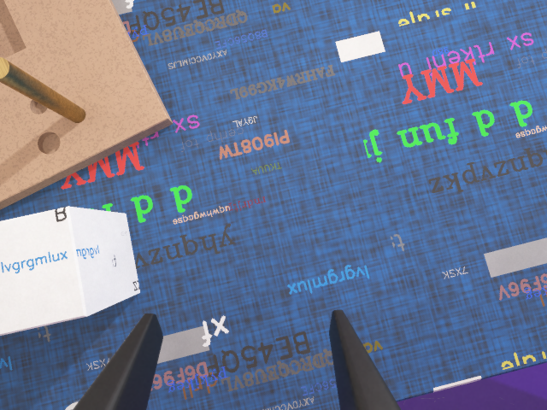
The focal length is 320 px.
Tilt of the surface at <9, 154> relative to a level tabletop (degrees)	0°
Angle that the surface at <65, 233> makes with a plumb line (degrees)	89°
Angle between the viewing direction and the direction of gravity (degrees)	5°
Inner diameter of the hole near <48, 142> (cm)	1.3 centimetres
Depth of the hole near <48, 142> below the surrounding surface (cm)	0.4 centimetres
